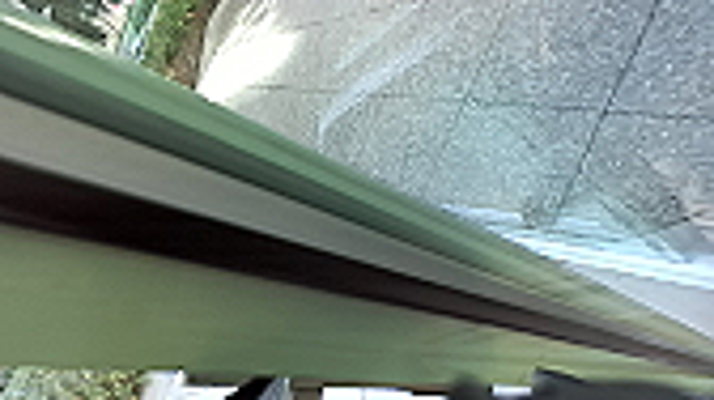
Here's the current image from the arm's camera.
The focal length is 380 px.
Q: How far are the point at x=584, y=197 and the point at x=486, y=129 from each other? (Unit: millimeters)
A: 330 millimeters
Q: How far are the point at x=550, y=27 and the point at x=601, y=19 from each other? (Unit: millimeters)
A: 125 millimeters
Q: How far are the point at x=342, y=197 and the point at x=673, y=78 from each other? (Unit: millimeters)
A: 1043 millimeters
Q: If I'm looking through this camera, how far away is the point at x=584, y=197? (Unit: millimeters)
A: 913 millimeters
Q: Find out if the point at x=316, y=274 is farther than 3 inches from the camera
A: yes
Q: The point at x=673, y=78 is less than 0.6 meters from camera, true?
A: no
